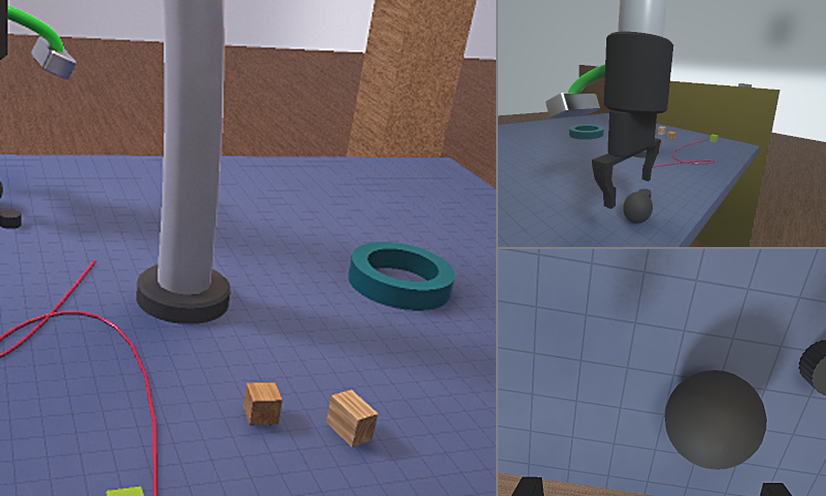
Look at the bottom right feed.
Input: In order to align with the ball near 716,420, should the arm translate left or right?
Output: right
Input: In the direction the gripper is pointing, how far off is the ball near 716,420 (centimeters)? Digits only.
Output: 2.2
